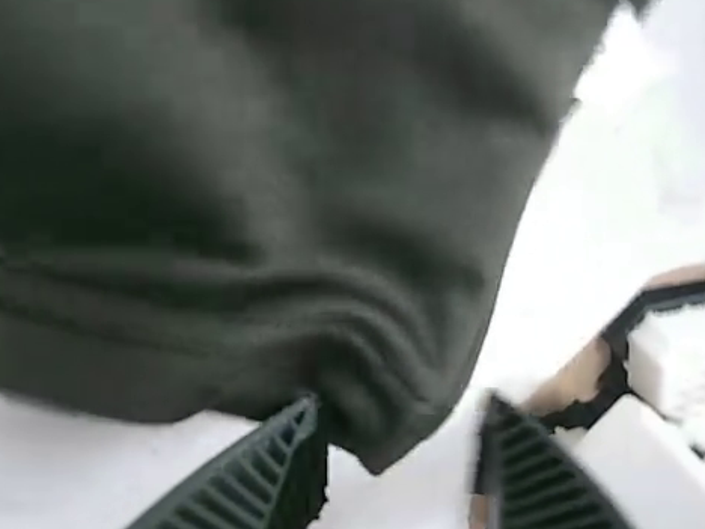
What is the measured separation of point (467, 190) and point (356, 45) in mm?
35

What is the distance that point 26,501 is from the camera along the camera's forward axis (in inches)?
5.43

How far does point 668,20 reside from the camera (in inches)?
5.24

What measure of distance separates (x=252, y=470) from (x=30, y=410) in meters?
0.048

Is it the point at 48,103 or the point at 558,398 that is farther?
the point at 558,398

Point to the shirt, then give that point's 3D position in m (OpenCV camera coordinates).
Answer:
(186, 155), at (-0.024, -0.016, 0.100)

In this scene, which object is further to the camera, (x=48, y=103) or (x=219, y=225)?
(x=219, y=225)

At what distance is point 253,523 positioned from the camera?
0.310 ft

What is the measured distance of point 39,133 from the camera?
9.1 cm

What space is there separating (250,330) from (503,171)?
0.186ft

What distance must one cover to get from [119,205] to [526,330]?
0.113 m

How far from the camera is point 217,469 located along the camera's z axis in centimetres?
10.2

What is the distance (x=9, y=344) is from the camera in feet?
0.352

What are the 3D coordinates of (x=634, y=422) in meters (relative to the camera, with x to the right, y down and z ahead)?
(0.076, 0.043, 0.181)

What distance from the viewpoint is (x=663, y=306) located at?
198 mm

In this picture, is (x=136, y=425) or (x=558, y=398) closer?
(x=136, y=425)

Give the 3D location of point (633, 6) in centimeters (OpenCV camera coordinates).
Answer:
(5.2, -4.8, 12.8)

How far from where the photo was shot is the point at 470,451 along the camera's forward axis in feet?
0.670
